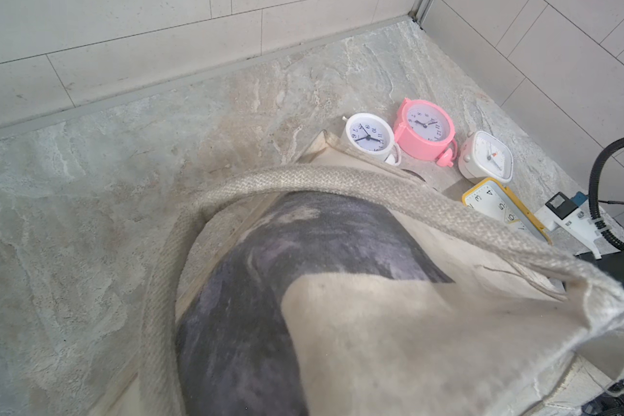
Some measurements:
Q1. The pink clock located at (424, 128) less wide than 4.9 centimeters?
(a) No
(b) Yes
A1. (a) No

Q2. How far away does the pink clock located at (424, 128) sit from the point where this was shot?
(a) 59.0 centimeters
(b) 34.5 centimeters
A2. (a) 59.0 centimeters

